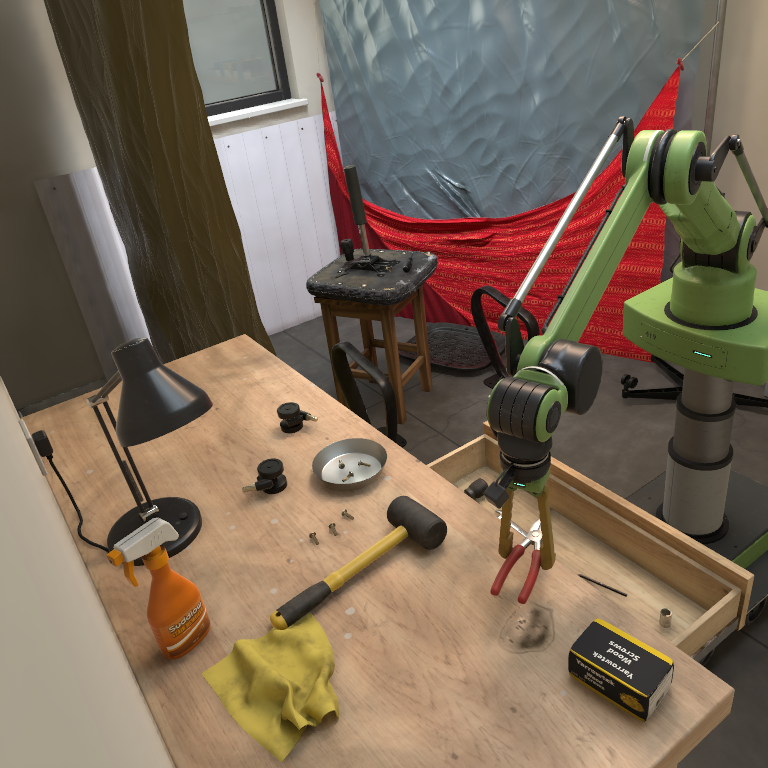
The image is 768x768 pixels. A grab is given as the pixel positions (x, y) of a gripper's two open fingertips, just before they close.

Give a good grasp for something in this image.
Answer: [[250, 478], [291, 467]]

